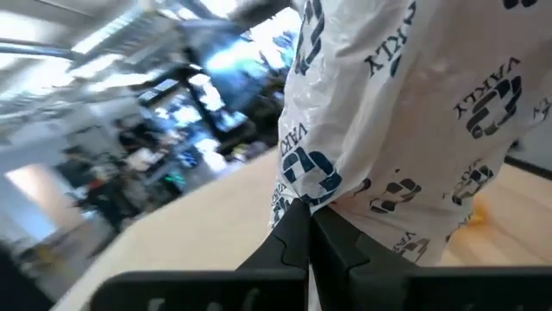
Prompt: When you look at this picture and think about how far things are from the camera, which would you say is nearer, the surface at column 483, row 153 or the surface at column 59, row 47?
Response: the surface at column 483, row 153

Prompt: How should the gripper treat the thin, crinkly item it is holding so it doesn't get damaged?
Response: Hold it gently to avoid tearing

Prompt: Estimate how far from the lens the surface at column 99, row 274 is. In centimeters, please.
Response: ~40.1 cm

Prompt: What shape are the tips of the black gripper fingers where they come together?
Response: Narrow and tapered

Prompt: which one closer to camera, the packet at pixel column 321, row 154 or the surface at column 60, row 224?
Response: the packet at pixel column 321, row 154

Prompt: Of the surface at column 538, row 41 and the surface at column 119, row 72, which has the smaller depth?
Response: the surface at column 538, row 41

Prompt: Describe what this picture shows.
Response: A black gripper holds a white plastic bag with dark printed logos above a light wooden surface, with a blurry, cluttered indoor workspace behind.

